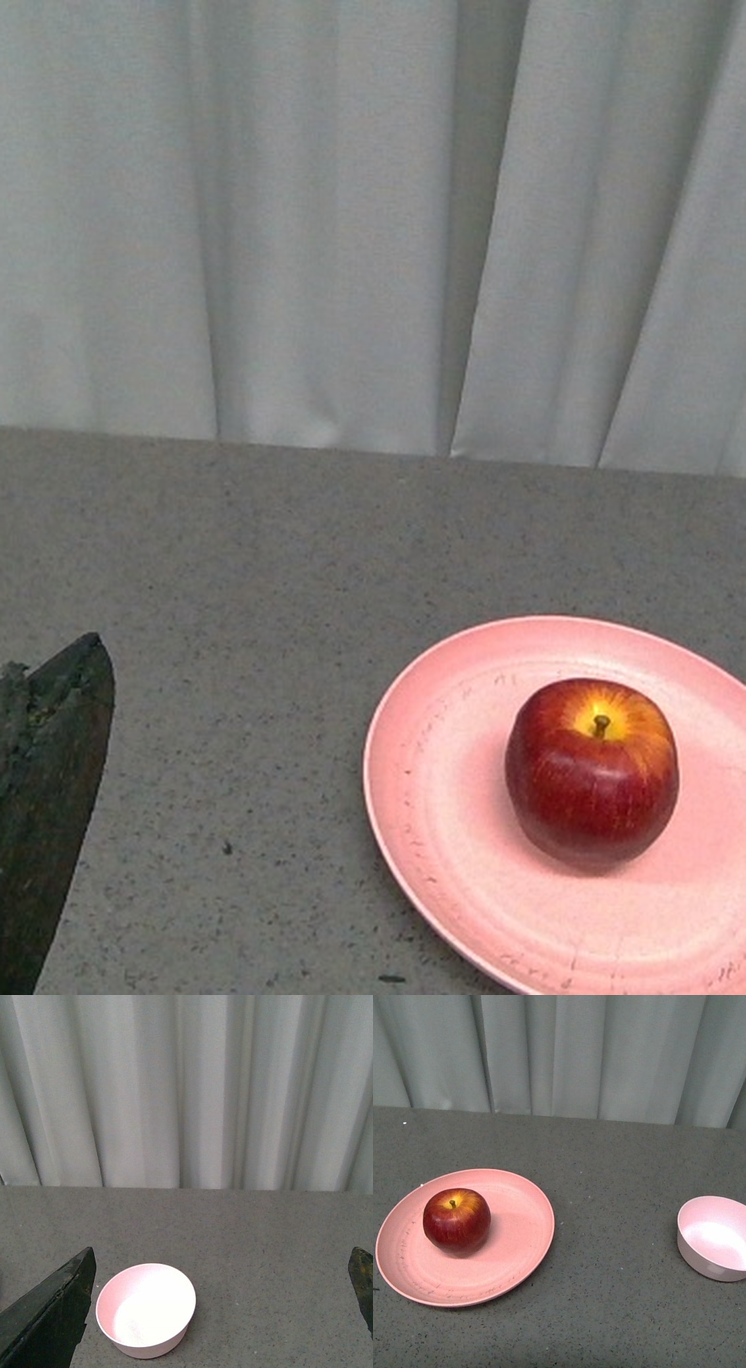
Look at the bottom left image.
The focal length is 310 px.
Estimate the vertical offset, in the gripper's frame, from the end-effector axis to the bowl seen at (145, 1310).
A. up by 11.4 inches B. down by 11.4 inches
B

How far does the arm still need to advance before the fingertips are even with the bowl seen at (145, 1310)?
A. 17.5 inches B. 8.0 inches
B

Compute the lateral displacement of the bowl seen at (145, 1310) from the center of the fingertips.
A. left by 2.8 inches B. right by 2.8 inches
A

